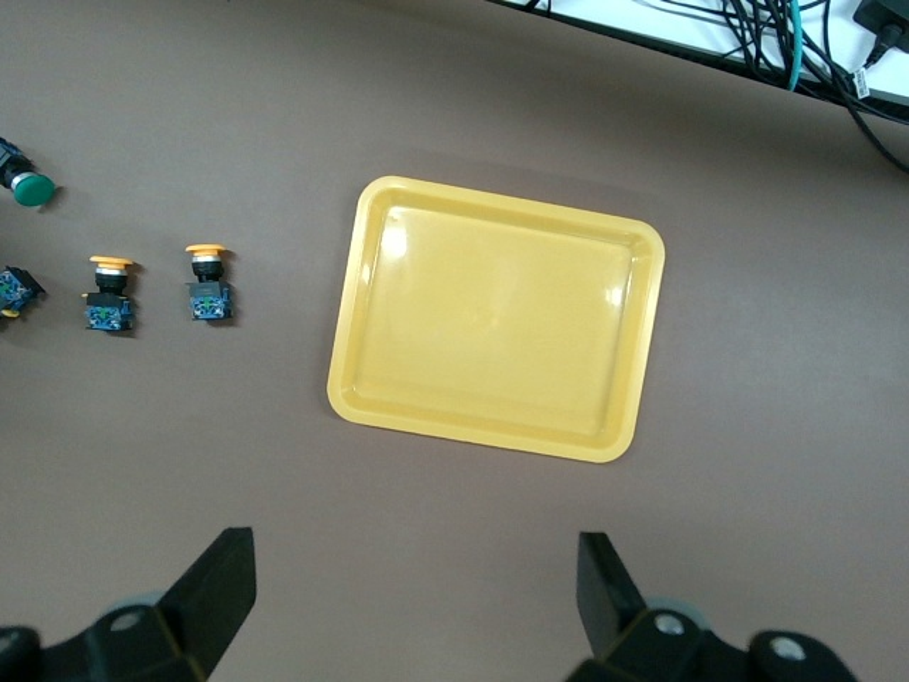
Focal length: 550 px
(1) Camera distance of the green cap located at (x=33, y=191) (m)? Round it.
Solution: Around 0.57 m
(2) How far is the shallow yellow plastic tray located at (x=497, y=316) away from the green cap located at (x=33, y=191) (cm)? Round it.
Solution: Around 51 cm
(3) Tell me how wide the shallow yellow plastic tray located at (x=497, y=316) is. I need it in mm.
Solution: Around 334 mm
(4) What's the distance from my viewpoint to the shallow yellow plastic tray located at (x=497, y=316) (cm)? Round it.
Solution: Around 61 cm
